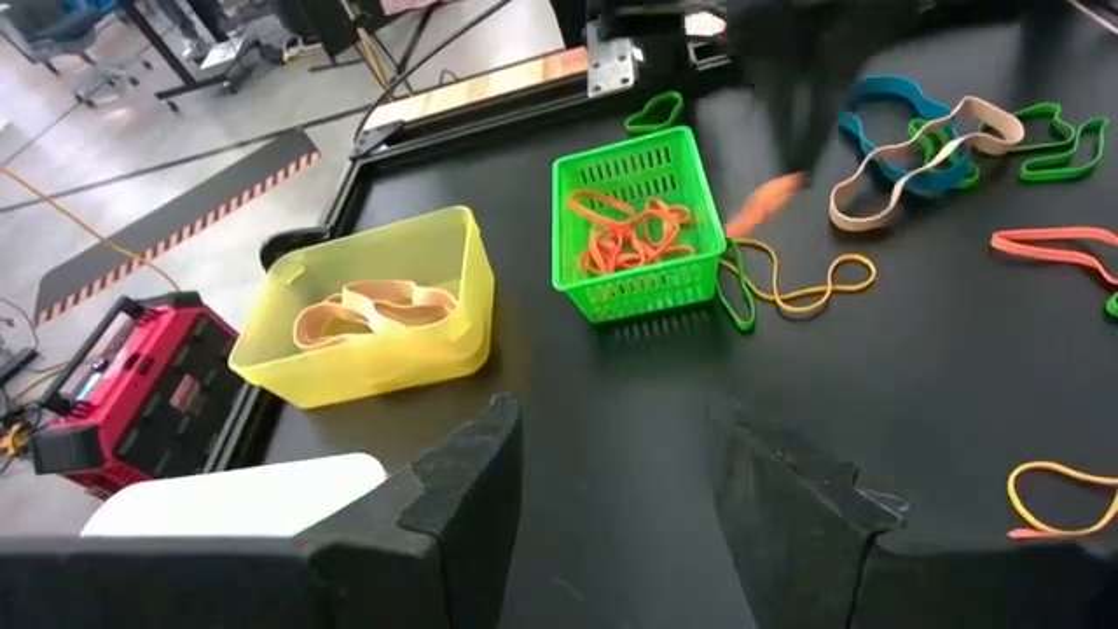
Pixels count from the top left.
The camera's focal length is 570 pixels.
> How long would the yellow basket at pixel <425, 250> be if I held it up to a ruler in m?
0.202 m
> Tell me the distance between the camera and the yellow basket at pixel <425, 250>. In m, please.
0.468 m
